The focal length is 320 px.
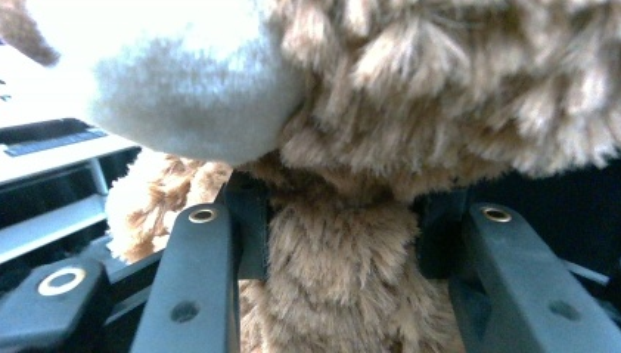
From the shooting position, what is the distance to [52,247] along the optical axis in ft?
5.910

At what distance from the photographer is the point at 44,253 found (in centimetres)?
177.5

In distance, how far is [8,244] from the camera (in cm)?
145.2

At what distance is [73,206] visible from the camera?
172.1 cm

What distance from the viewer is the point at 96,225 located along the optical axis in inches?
78.54

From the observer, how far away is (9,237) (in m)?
1.475

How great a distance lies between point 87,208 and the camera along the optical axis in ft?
5.765
